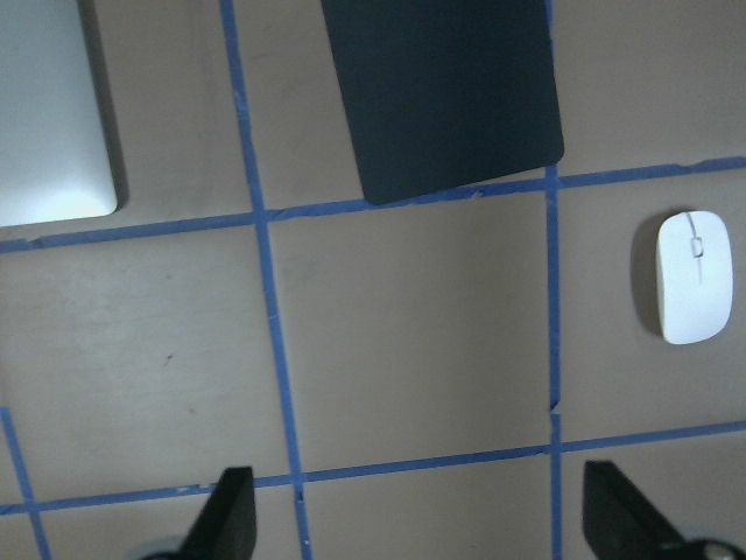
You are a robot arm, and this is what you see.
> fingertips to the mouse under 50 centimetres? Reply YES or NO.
YES.
